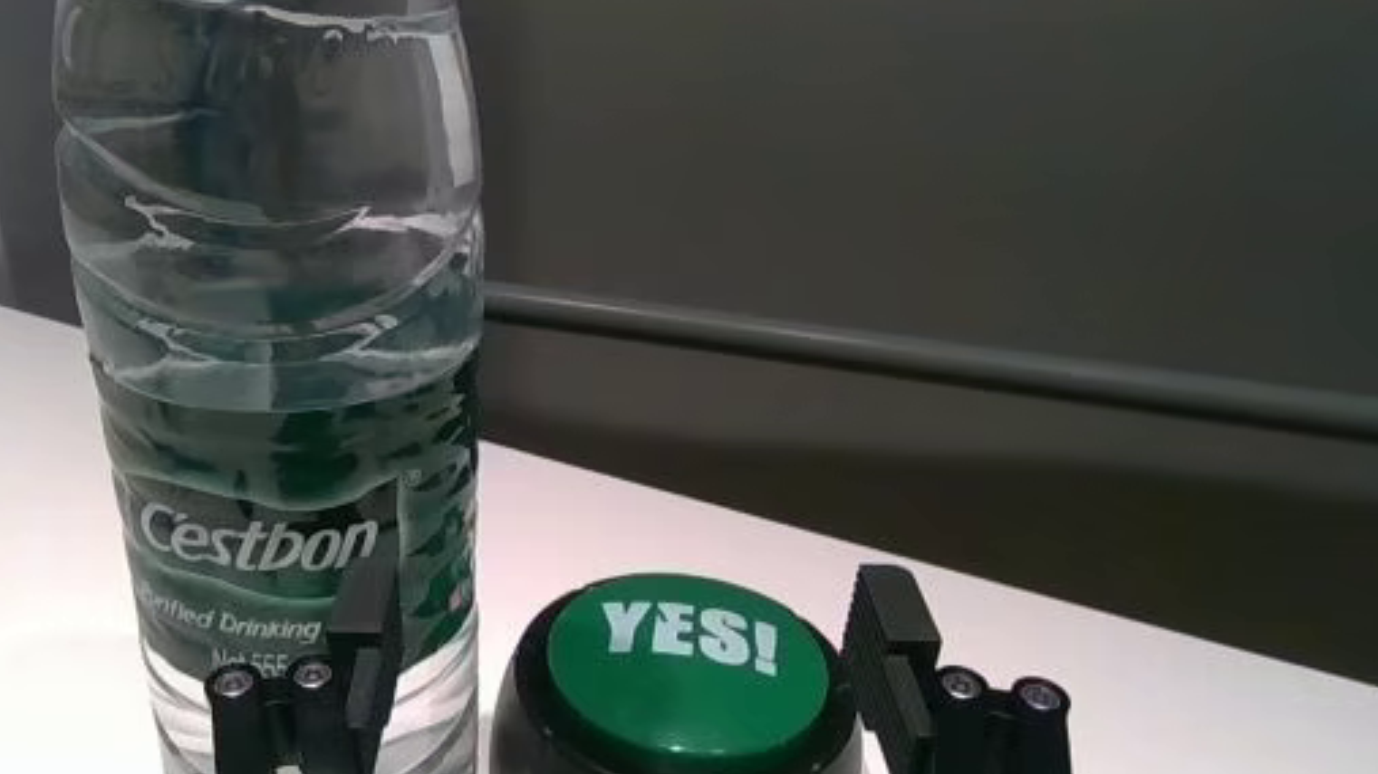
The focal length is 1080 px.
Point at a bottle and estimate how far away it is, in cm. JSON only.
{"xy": [262, 80], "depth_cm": 12.2}
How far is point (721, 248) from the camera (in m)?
0.79
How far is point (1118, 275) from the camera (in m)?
0.71
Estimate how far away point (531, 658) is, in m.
0.24
